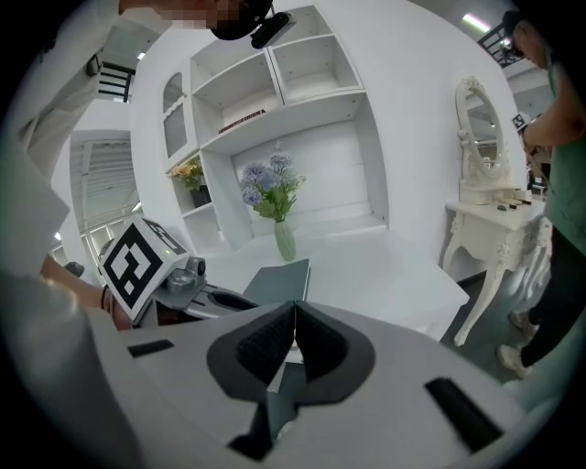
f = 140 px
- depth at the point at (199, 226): 0.738 meters
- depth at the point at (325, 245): 0.475 meters
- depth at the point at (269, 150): 0.665 meters
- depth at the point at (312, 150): 0.631 meters
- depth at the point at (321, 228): 0.631 meters
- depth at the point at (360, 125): 0.476 meters
